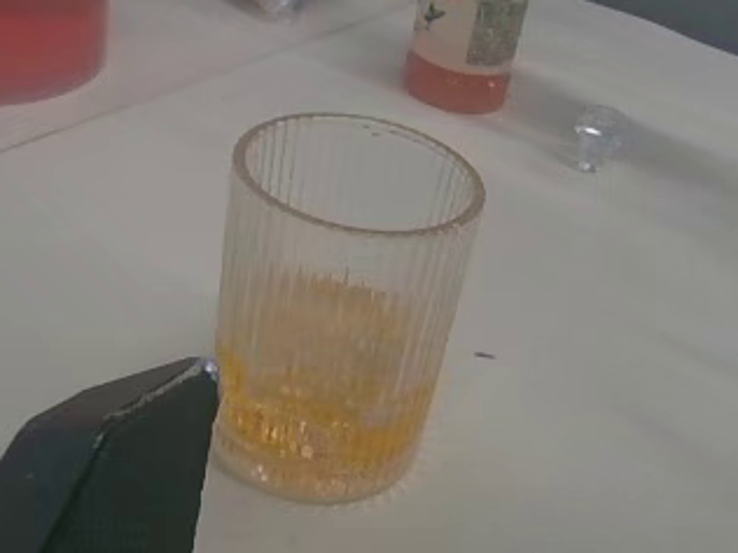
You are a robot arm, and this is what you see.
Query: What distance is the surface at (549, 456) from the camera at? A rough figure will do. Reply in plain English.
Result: The distance from the camera to the surface at (549, 456) is 30 cm.
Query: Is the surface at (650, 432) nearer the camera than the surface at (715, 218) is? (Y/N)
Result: Y
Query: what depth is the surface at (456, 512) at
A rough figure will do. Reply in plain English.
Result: The range from the camera to the surface at (456, 512) is 27 cm.
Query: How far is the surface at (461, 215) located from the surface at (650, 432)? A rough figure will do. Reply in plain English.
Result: In the real scene, the surface at (461, 215) and the surface at (650, 432) are separated by 13 cm, point to point.
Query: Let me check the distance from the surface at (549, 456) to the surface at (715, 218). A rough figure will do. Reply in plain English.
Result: The direct distance between the surface at (549, 456) and the surface at (715, 218) works out to 23 cm.
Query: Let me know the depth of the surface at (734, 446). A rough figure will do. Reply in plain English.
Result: Judging by eye, the surface at (734, 446) is 32 cm from the camera.
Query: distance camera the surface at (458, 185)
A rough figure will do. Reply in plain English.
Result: Looking through the camera, the surface at (458, 185) is about 26 cm away.
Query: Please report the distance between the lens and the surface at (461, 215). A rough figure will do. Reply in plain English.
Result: Measured from the camera, the surface at (461, 215) is 24 cm away.
